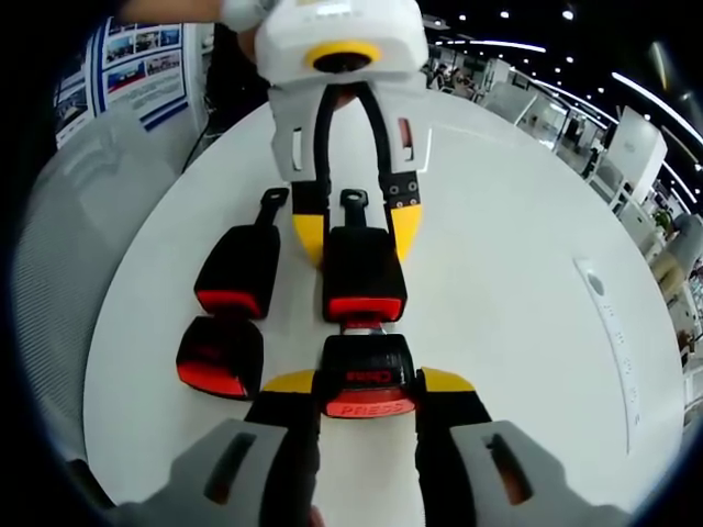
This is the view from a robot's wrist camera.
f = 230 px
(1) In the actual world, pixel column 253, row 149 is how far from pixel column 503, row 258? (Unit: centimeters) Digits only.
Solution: 38.5
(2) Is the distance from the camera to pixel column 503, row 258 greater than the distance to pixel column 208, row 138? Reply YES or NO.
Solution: NO
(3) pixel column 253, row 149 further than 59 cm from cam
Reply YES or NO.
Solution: NO
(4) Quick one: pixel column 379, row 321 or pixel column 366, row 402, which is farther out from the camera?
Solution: pixel column 379, row 321
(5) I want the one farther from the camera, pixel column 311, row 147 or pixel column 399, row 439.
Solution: pixel column 311, row 147
